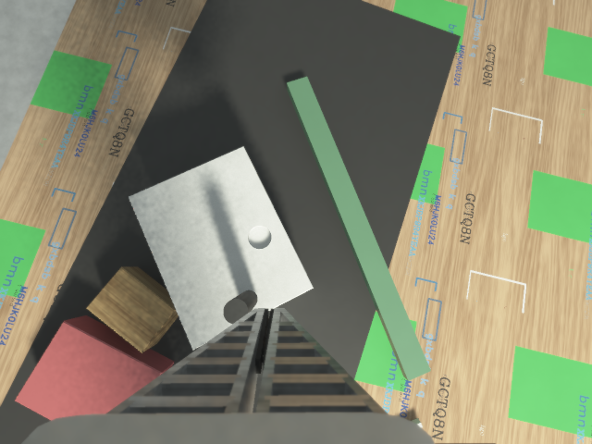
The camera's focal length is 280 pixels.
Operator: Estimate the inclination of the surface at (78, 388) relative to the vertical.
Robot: 90°.
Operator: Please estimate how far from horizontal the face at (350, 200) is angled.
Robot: 0°.
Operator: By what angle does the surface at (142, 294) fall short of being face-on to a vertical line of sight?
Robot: 0°.
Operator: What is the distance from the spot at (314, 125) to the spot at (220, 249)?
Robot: 15cm.
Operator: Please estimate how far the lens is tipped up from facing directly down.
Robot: 10°.
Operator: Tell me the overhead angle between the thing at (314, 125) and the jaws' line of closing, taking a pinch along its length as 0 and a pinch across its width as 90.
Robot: 69°.
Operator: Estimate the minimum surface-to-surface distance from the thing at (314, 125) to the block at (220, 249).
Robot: 5cm.
